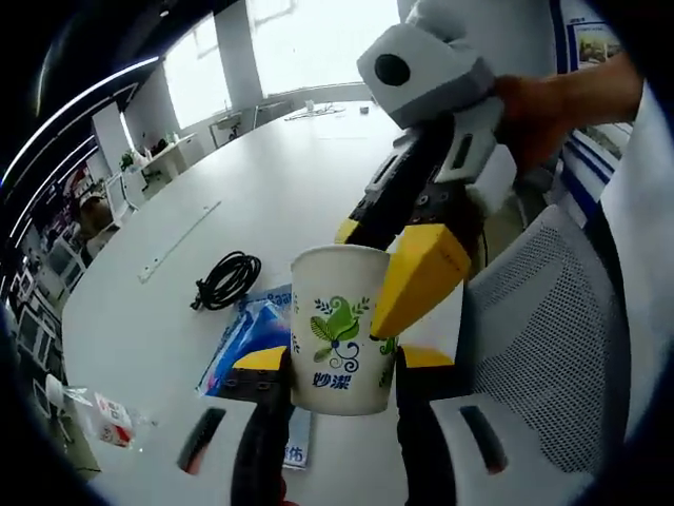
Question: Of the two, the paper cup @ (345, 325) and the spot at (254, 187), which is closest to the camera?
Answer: the paper cup @ (345, 325)

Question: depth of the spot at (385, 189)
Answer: 135 mm

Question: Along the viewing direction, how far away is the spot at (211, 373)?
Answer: 190 mm

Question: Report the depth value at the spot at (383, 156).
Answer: 579 mm

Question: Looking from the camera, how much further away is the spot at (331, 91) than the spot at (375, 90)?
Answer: 1918 mm

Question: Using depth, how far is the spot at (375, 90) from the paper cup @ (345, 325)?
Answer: 141 mm

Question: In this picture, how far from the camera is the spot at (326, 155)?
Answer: 628 mm

